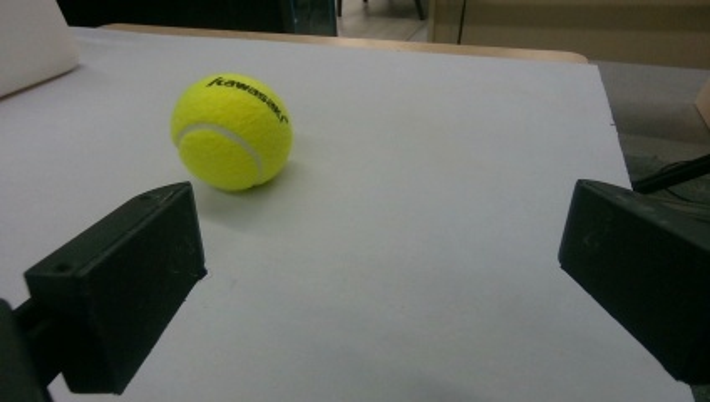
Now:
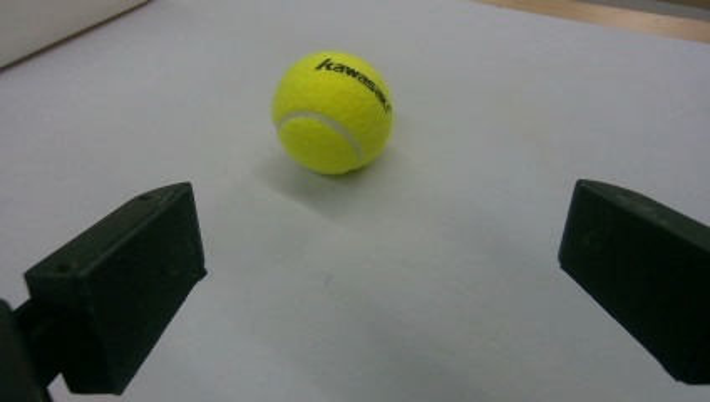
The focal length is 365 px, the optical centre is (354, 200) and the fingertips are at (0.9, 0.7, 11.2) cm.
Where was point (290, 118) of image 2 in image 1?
[186, 132]
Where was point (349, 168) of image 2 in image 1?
[253, 182]
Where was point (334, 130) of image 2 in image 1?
[228, 138]
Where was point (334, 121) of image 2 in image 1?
[227, 129]
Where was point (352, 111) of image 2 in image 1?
[244, 119]
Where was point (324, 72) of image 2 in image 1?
[214, 88]
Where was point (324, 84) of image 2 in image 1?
[214, 97]
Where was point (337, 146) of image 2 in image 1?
[234, 154]
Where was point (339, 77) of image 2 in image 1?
[229, 91]
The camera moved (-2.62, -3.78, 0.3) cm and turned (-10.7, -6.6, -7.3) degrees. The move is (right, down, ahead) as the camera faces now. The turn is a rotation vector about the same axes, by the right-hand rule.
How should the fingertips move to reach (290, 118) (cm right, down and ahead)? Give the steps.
In image 1: (186, 132)
Lens distortion: small
Corrected for the turn = (186, 132) rotated by (10.7, 6.6, 7.3) degrees = (241, 44)
Shift in y = 44 - 118 = -74 px
Pixels from centre = 44 - 200 = -156 px
Depth = (focal length * move down - pixels from centre * move ahead) / shift = (365 * (-3.78) - (-156) * 0.3) / (-74) = (-1379.7 - (-46.8)) / (-74) = -1332.9 / (-74) = 18.0 cm
Right of the camera = (x - centre x) * depth / focal length = (290 - 354) * 18.0 / 365 = -3.2 cm
Down from the camera = (y - centre y) * depth / focal length = (118 - 200) * 18.0 / 365 = -4.0 cm
From the fingertips = (right, down, depth) - fingertips = (-3.2, -4.0, 18.0) - (0.9, 0.7, 11.2) = (-4.1, -4.7, 6.8) cm
Between the fingers? no
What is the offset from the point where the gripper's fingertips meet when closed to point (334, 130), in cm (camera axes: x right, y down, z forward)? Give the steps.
In image 1: (228, 138)
Lens distortion: small
Corrected for the turn = (228, 138) rotated by (10.7, 6.6, 7.3) degrees = (281, 54)
Shift in y = 54 - 130 = -76 px
Pixels from centre = 54 - 200 = -146 px
Depth = (focal length * move down - pixels from centre * move ahead) / shift = (365 * (-3.78) - (-146) * 0.3) / (-76) = (-1379.7 - (-43.8)) / (-76) = -1335.9 / (-76) = 17.6 cm
Right of the camera = (x - centre x) * depth / focal length = (334 - 354) * 17.6 / 365 = -1.0 cm
Down from the camera = (y - centre y) * depth / focal length = (130 - 200) * 17.6 / 365 = -3.4 cm
From the fingertips = (right, down, depth) - fingertips = (-1.0, -3.4, 17.6) - (0.9, 0.7, 11.2) = (-1.9, -4.1, 6.4) cm
Between the fingers? no
